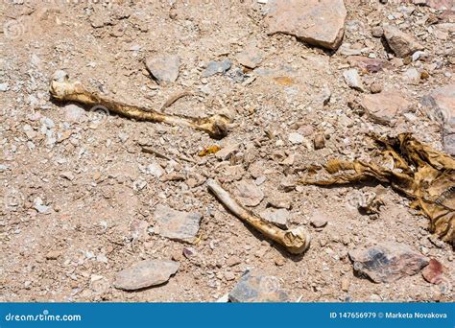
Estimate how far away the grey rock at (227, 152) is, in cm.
464.8
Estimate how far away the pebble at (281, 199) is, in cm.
444.5
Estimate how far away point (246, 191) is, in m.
4.469
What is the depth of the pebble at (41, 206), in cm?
442.2
